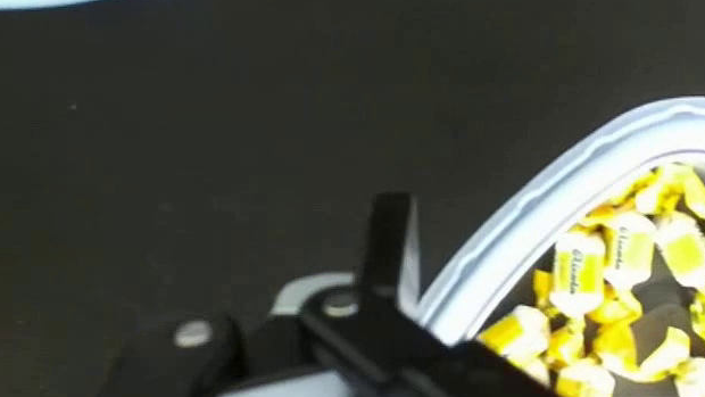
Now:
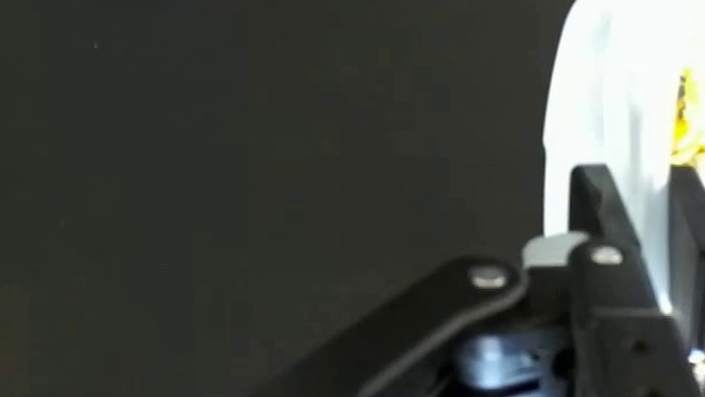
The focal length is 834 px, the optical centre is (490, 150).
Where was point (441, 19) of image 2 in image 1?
[515, 108]
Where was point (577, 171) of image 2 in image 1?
moved
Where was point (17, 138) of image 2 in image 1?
out of view
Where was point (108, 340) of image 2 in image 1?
out of view
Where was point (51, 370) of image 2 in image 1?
out of view
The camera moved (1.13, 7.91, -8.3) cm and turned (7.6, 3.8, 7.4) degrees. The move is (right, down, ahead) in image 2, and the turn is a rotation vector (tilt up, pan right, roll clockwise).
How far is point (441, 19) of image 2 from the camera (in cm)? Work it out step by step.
Same point in image 1: (515, 108)
Lens distortion: small
Corrected for the turn = (515, 108) rotated by (-7.6, -3.8, -7.4) degrees = (461, 219)
Parallax in y = 219 - 19 = 200 px
Pixels from centre = 219 - 150 = 69 px
Depth = (focal length * move down - pixels from centre * move ahead) / parallax = (834 * 7.91 - 69 * (-8.3)) / 200 = (6596.94 - (-572.7)) / 200 = 7169.64 / 200 = 35.8 cm
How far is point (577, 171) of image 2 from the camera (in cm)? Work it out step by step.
Same point in image 1: it moved, so can't triangulate
Depth by eye ~ 16.6 cm
